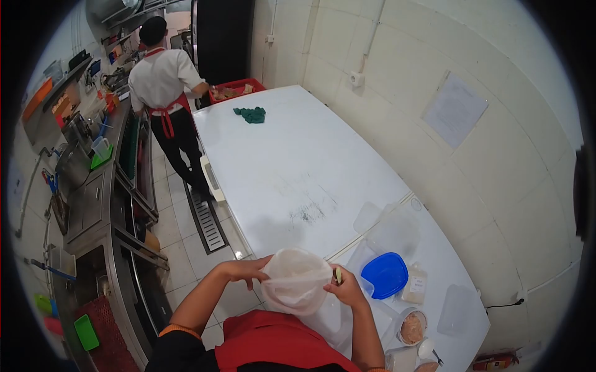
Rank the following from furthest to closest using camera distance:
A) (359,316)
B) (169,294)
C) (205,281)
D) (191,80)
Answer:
(169,294) > (191,80) > (359,316) > (205,281)

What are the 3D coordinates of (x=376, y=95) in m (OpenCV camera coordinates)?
(0.437, -0.553, 0.903)

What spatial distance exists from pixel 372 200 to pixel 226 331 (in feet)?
2.511

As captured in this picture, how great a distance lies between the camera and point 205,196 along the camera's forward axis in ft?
5.565

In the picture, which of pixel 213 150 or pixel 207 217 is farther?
pixel 207 217

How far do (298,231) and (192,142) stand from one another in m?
1.260

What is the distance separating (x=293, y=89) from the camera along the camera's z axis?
1304 mm

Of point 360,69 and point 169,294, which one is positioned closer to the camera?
point 360,69

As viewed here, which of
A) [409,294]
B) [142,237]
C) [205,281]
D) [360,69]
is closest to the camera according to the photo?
[205,281]

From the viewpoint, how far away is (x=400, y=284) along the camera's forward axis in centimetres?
58.6

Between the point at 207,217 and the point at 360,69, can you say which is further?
the point at 207,217

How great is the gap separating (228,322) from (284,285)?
24.4 cm

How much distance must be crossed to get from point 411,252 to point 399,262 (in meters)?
0.165

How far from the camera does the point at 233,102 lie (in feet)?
3.561

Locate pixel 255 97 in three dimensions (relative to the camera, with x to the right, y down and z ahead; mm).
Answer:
(-288, -643, 1140)

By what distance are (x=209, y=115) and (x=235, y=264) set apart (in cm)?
96.2

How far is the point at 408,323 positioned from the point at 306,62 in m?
1.733

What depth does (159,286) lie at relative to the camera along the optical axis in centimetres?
114.1

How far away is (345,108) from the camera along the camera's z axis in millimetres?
1154

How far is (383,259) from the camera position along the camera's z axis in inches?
23.64

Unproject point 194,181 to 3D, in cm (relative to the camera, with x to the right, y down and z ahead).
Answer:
(-103.0, -12.5, 169.4)

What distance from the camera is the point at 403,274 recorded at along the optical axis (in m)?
0.583

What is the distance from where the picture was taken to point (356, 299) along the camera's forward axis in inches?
16.70
